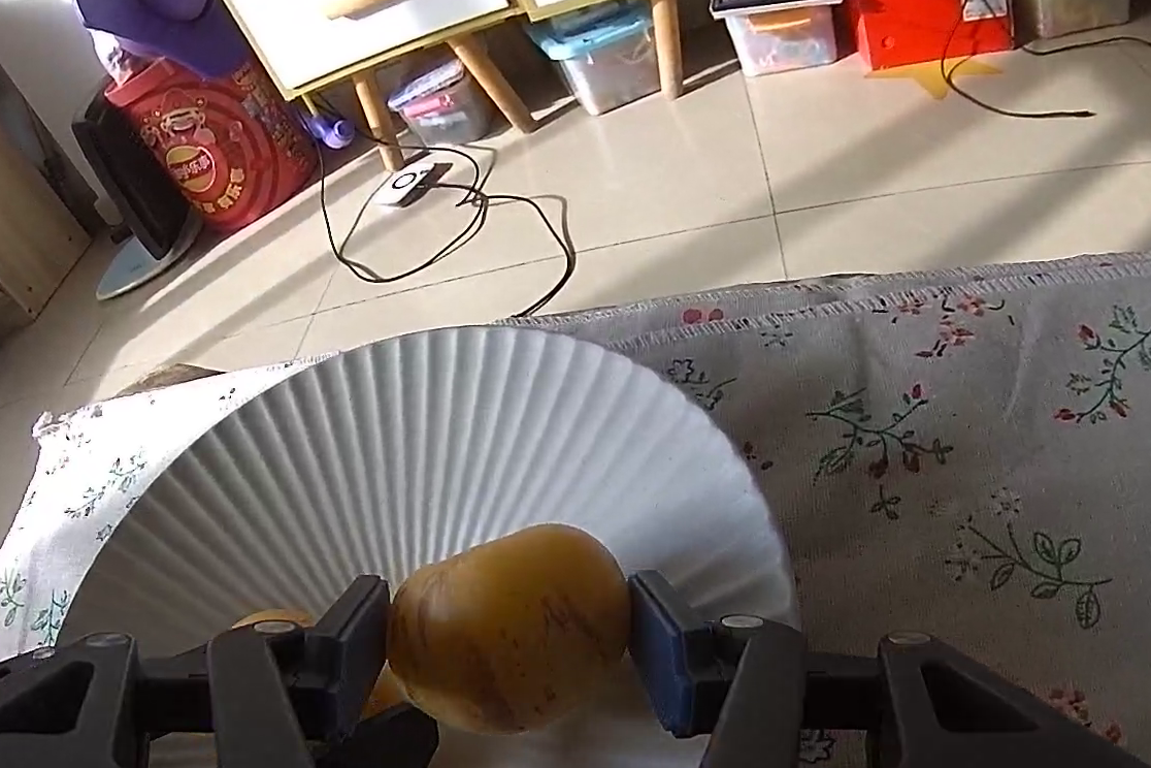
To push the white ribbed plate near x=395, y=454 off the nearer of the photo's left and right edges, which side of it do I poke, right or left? right
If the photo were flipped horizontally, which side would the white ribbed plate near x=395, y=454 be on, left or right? right
